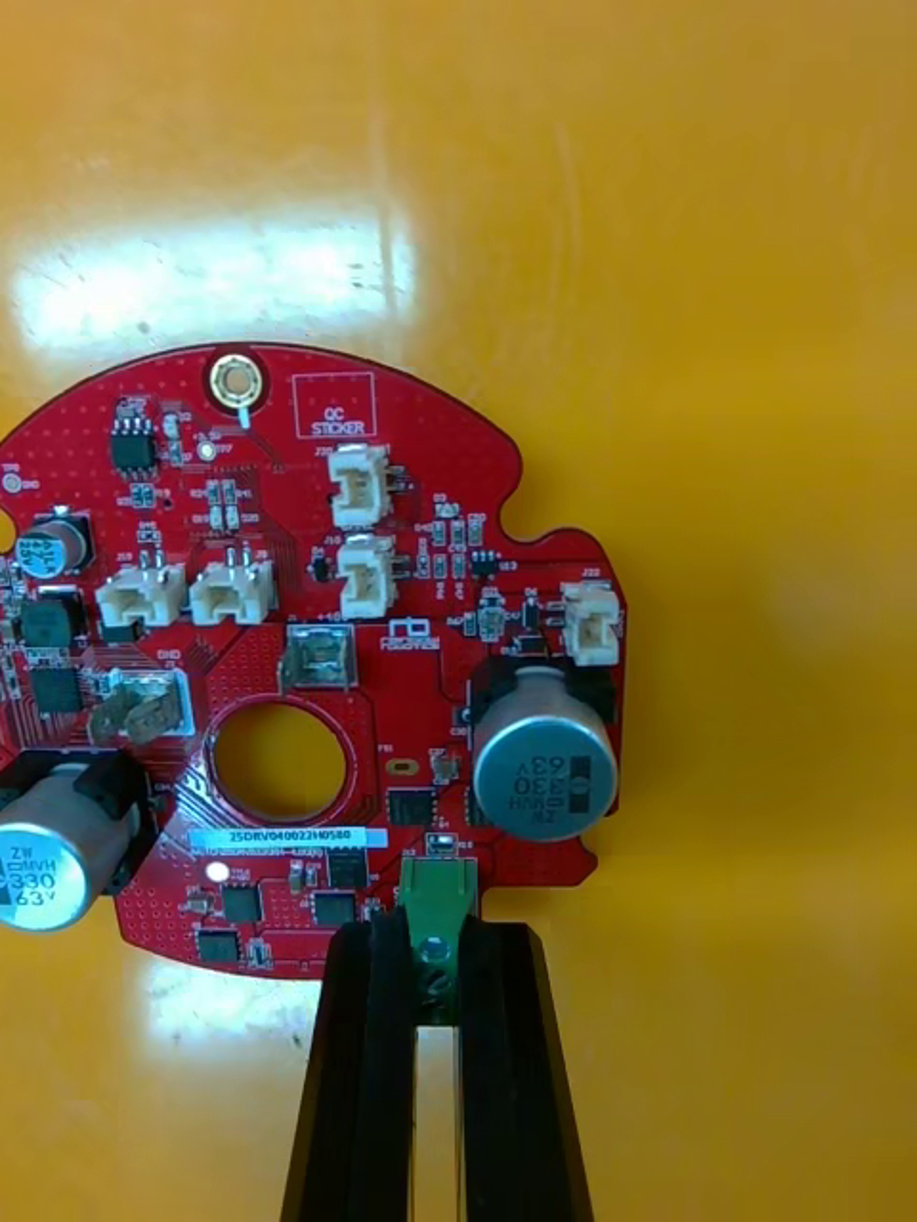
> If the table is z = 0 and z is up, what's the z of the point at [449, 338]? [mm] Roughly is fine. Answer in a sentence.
It's 0 mm up.
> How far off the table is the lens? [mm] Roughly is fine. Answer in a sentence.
It's 104 mm up.
